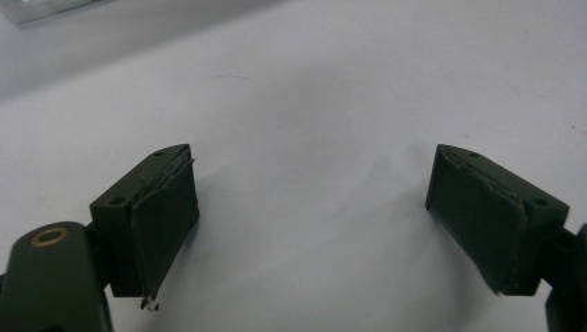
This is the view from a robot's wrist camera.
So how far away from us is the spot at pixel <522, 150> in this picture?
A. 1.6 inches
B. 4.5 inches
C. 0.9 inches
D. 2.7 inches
B
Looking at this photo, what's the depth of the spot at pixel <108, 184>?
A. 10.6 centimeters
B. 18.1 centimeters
A
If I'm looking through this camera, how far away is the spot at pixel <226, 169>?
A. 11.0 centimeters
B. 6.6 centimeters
A
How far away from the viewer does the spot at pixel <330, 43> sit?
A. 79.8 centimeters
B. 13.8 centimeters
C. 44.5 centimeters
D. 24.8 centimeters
B
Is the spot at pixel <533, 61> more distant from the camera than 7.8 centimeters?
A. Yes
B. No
A
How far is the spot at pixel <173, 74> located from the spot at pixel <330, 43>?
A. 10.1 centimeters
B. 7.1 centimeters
B
